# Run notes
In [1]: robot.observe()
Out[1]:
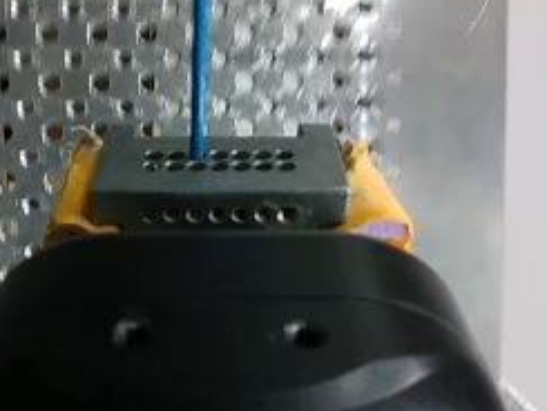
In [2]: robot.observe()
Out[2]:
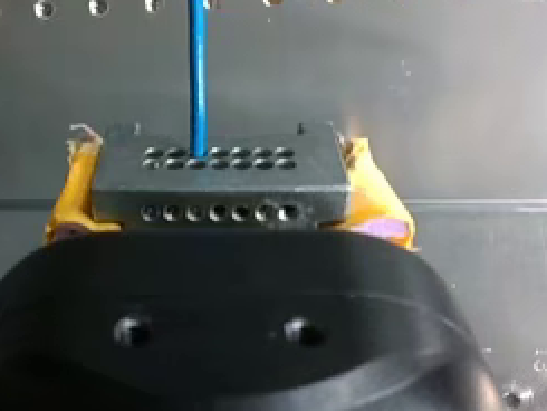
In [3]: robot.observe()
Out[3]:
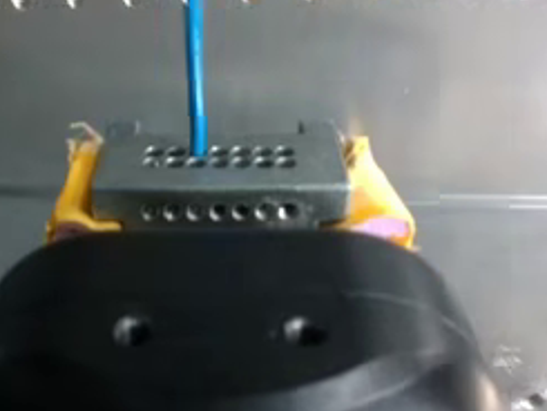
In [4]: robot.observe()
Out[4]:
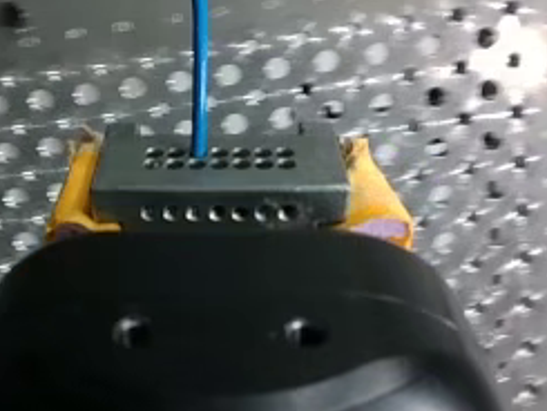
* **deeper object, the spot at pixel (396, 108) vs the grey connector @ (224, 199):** The spot at pixel (396, 108).
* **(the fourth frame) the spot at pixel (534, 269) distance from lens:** 0.293 metres.
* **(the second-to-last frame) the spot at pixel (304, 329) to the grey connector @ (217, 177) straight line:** 0.044 metres.
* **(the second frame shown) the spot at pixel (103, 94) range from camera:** 0.233 metres.
